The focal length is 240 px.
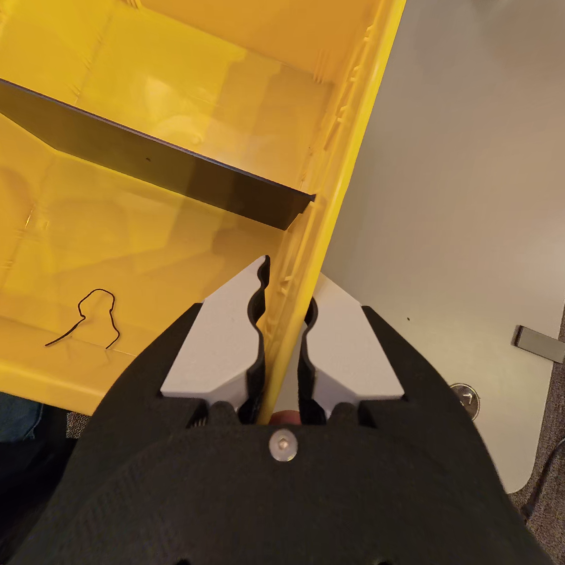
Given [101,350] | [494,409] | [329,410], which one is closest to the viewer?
[329,410]

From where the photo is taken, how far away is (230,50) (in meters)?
0.188

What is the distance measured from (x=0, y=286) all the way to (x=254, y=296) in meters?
0.205

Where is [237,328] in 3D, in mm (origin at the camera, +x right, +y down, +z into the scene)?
(-16, 16, 83)

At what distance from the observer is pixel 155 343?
3.05 inches

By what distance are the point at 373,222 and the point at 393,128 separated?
8.5 cm

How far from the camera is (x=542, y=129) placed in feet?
0.703

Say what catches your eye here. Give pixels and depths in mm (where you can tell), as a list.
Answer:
- small grey bar [538, 344]: 204 mm
- thin black wire scrap [84, 318]

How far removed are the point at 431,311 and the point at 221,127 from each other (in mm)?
227

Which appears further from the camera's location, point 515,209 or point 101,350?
point 515,209

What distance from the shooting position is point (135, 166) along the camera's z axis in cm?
15.9

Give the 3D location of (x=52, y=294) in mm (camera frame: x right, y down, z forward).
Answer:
(-170, 9, 175)

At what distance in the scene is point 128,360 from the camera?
171 millimetres

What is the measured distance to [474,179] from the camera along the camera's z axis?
0.207 meters

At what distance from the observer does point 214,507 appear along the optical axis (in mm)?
41

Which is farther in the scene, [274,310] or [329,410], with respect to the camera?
[274,310]

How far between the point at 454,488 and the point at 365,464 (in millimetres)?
16

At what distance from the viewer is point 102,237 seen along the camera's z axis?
0.178 metres
